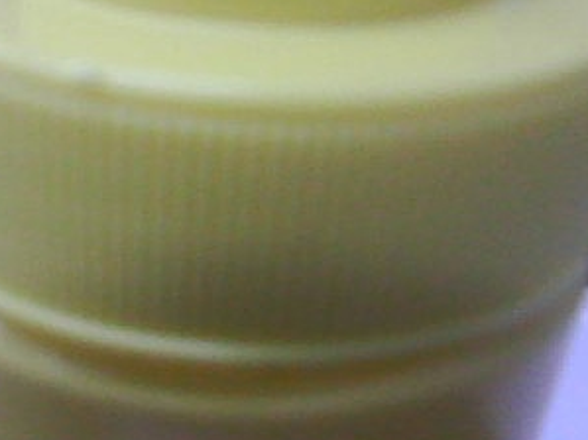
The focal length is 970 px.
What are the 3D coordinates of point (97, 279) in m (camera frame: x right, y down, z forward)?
(-0.015, 0.005, 0.073)

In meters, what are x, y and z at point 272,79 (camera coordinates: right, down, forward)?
(-0.002, -0.010, 0.072)

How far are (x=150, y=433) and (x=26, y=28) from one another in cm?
3.5

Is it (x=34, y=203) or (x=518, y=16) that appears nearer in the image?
(x=34, y=203)

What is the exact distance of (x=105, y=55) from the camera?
6.7 centimetres

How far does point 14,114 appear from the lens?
0.071m

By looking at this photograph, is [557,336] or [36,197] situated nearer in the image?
[36,197]

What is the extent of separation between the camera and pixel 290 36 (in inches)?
3.14

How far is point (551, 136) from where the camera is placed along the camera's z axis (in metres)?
0.095

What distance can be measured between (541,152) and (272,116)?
34mm

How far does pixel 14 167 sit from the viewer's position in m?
0.073

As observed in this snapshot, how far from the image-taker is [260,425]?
74mm

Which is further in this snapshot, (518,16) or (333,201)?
(518,16)

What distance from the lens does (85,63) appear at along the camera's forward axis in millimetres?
71

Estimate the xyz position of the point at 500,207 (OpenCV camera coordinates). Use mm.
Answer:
(18, -1, 88)

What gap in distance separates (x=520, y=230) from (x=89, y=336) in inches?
1.69

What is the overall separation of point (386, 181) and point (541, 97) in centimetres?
2.5

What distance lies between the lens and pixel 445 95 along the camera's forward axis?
0.256 ft

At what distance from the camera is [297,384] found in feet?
0.246
